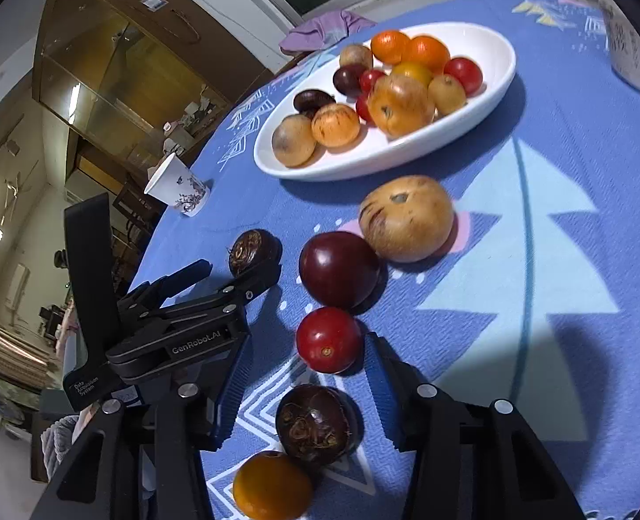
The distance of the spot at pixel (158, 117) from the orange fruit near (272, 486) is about 1807 millimeters.
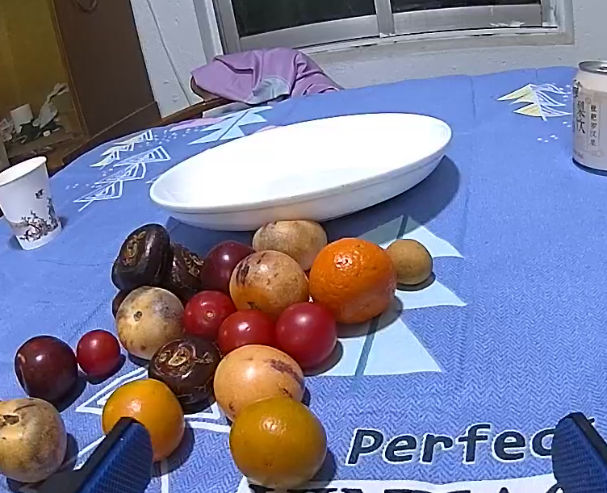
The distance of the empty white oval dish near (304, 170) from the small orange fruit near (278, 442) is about 334 millimeters.
